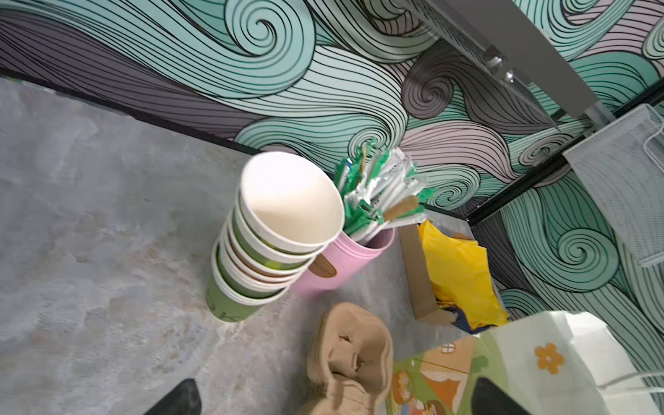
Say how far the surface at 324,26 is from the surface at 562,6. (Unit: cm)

38.4 cm

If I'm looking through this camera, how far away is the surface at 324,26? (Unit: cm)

45.2 cm

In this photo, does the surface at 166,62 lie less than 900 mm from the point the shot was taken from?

yes

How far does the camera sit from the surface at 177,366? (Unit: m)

0.305 m

